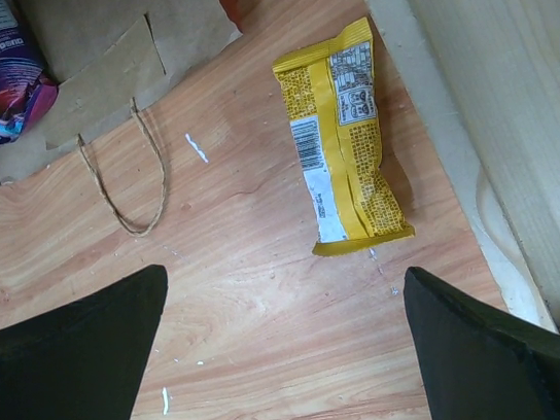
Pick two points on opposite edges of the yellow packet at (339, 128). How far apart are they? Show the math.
Real size ≈ 12.3 cm
Endpoints: (320, 42), (366, 247)
Size in pixels = √((366 - 320)² + (247 - 42)²) = 210 px
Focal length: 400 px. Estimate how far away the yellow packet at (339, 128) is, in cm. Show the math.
Depth = focal length · real size / size in pixels = 400 · 12.3 / 210 = 23.4 cm
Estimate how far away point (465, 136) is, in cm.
17.5
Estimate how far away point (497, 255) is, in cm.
18.4
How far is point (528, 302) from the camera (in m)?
0.185
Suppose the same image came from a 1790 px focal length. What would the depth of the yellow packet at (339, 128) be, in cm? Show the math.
Depth = focal length · real size / size in pixels = 1790 · 12.3 / 210 = 104.8 cm
